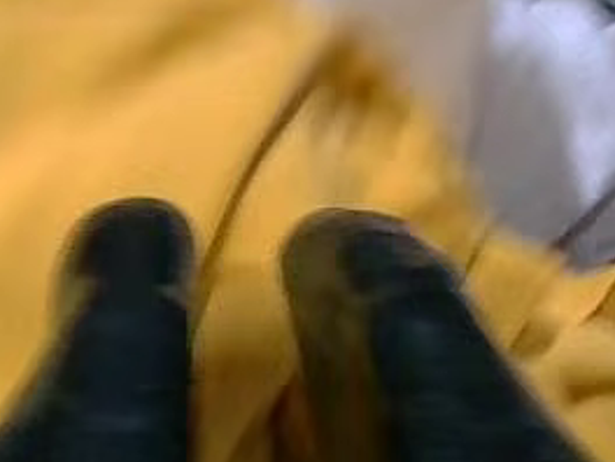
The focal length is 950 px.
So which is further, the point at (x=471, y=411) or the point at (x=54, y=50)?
the point at (x=54, y=50)
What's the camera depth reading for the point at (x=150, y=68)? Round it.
about 17 cm
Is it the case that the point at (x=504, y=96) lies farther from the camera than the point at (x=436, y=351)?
yes
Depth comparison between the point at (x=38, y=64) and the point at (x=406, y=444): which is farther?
the point at (x=38, y=64)
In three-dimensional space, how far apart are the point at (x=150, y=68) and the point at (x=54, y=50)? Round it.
about 2 cm
